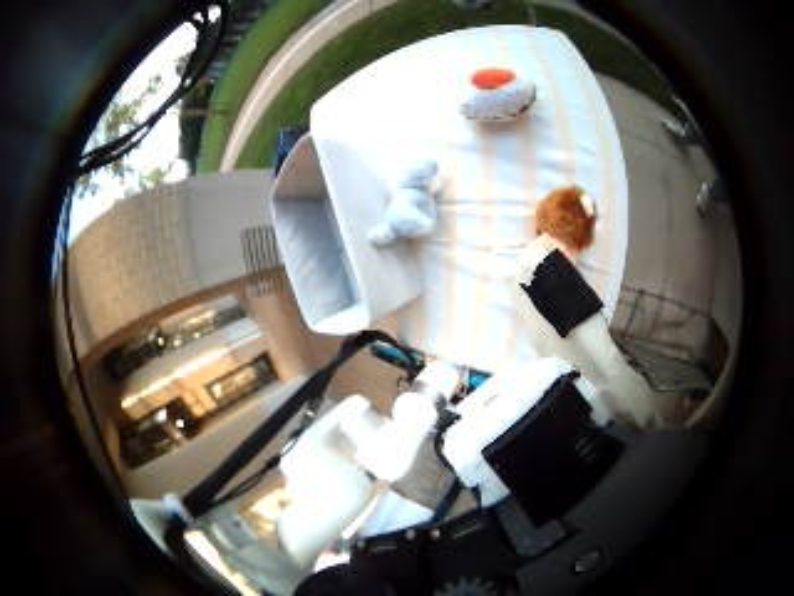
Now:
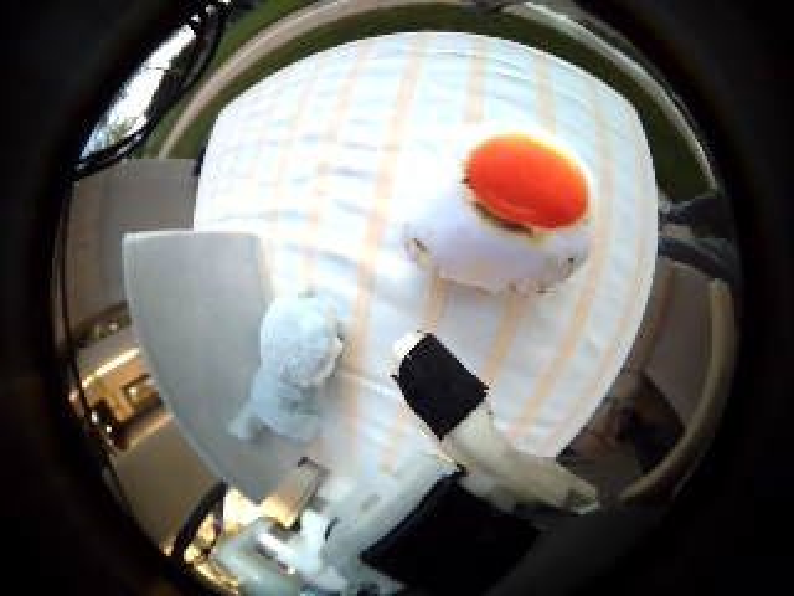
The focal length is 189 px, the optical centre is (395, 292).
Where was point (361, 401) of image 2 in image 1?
[457, 224]
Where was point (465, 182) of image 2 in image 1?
[473, 83]
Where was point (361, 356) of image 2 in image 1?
[454, 191]
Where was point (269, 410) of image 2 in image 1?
[401, 211]
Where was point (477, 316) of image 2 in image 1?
[510, 143]
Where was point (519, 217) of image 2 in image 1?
[491, 84]
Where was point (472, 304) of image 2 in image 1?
[505, 138]
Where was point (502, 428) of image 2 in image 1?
hidden
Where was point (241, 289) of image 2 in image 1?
[375, 172]
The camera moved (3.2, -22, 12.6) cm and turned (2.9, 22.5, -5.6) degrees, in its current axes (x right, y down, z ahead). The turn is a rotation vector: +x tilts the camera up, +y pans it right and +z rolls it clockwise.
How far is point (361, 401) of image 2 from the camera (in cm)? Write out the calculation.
Same point in image 1: (457, 224)
Lens distortion: too large to triangulate
Estimated depth ≈ 20.4 cm
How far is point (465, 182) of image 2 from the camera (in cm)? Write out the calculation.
Same point in image 1: (473, 83)
Lens distortion: too large to triangulate
Estimated depth ≈ 7.5 cm
